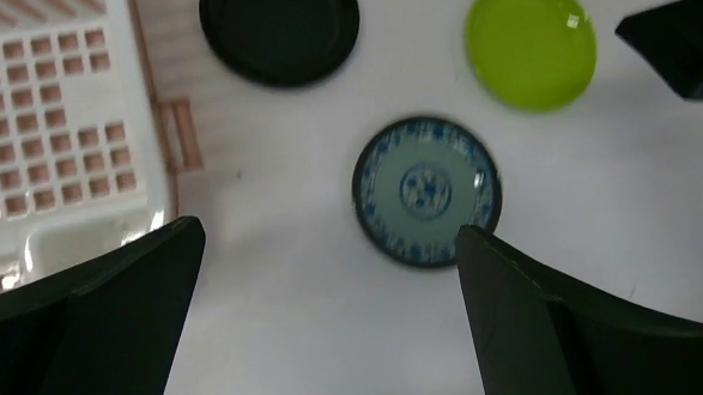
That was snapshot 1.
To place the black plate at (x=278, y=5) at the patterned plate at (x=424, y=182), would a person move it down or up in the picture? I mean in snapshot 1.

down

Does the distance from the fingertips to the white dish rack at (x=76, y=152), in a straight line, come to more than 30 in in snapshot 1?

no

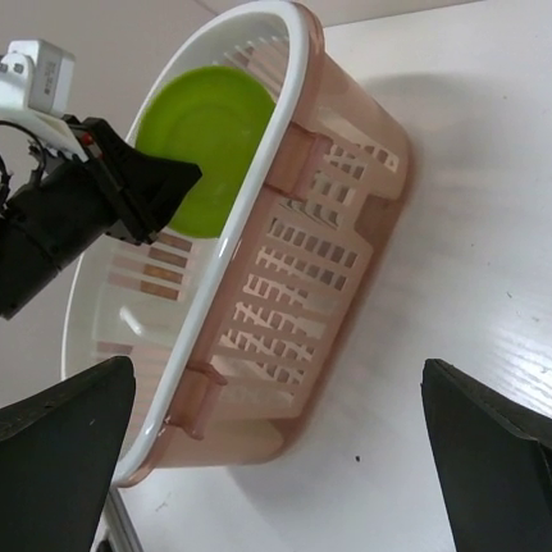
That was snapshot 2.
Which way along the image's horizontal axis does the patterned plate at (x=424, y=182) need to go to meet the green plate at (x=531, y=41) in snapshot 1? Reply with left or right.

right

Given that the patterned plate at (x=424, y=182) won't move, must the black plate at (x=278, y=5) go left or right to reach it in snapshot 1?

right

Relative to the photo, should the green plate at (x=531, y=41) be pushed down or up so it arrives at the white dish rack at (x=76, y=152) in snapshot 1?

down

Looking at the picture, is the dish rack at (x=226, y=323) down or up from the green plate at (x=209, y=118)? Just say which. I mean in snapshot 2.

down

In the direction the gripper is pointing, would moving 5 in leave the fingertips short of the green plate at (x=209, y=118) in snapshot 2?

yes

